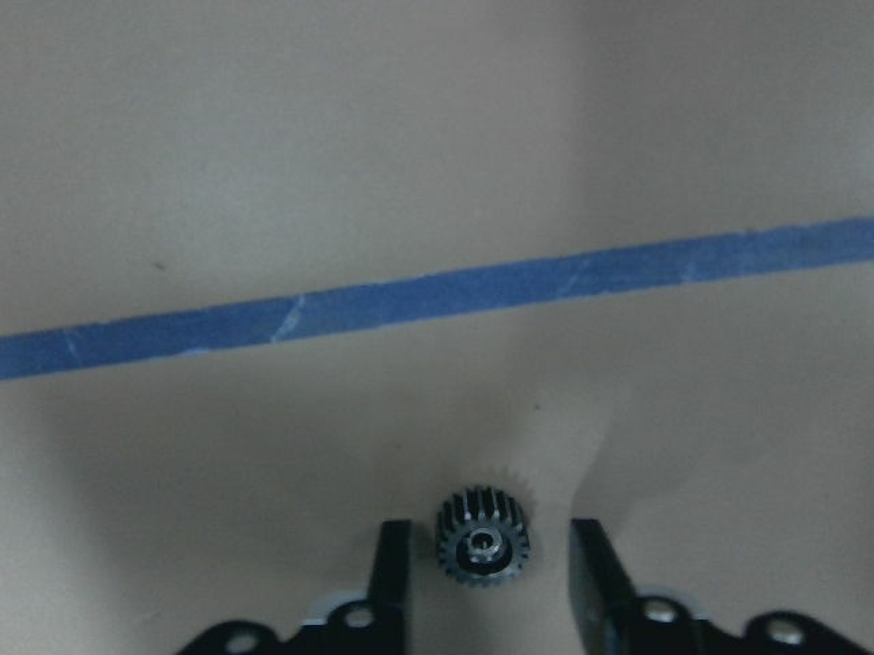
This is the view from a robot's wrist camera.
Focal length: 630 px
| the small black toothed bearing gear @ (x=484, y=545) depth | 151 mm. |
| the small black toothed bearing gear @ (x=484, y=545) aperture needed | 22 mm. |
